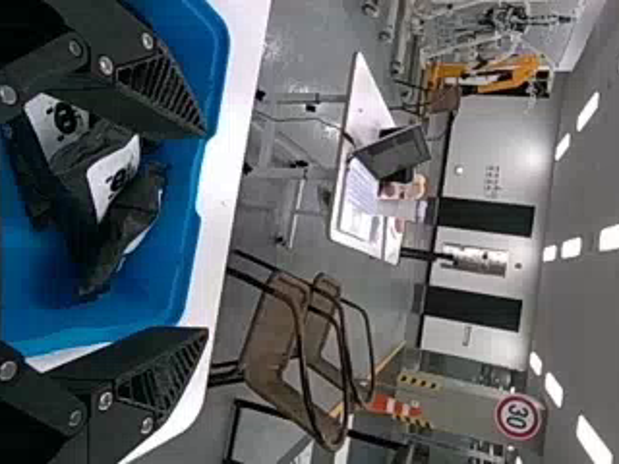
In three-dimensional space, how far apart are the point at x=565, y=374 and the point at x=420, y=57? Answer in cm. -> 508.4 cm
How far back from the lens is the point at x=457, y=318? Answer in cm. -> 897.6 cm
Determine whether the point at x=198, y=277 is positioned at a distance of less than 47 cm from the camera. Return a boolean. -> False
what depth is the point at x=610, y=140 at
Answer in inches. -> 210.5 in
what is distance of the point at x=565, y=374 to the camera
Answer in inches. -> 232.9 in
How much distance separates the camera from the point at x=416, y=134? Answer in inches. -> 51.4 in
